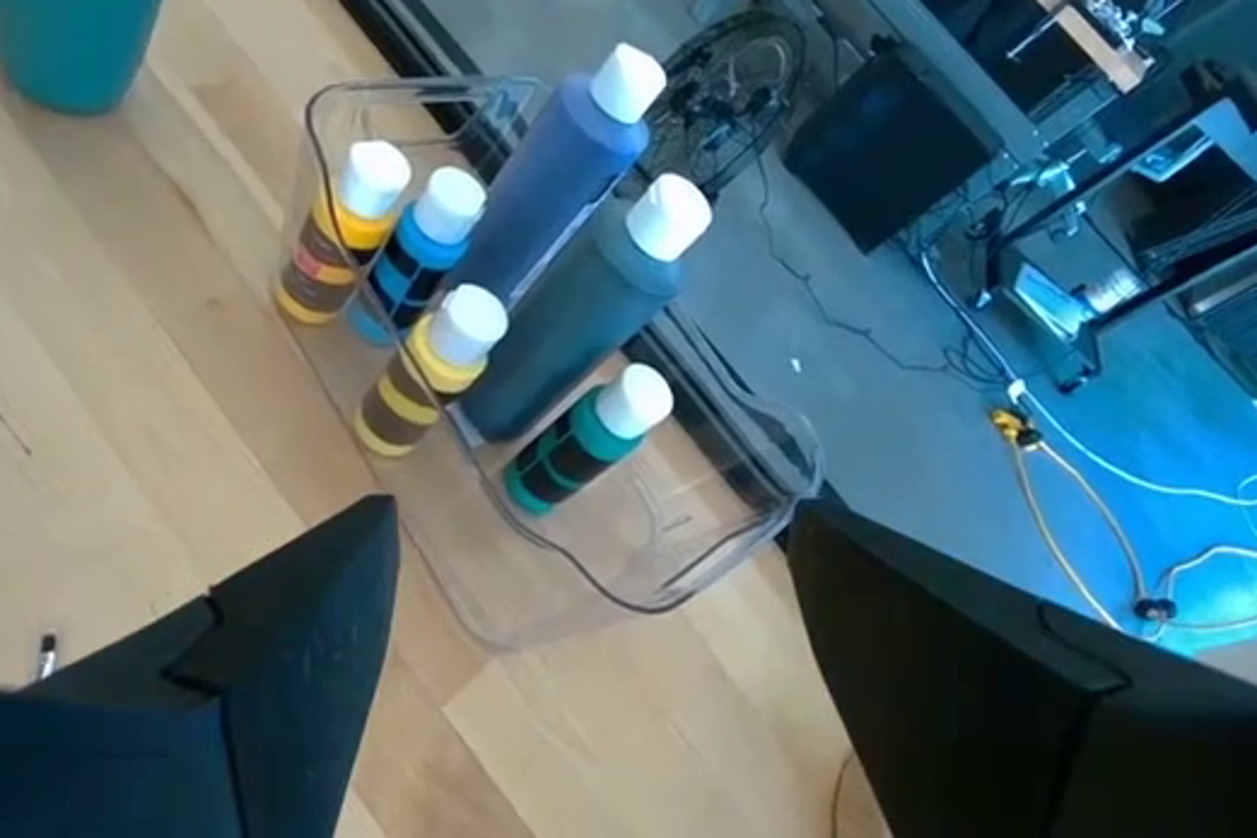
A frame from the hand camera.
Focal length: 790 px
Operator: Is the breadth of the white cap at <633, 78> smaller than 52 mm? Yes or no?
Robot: Yes.
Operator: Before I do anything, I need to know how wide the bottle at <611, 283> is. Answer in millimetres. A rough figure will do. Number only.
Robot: 43
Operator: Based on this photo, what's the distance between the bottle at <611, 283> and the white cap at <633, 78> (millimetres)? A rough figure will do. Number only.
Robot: 97
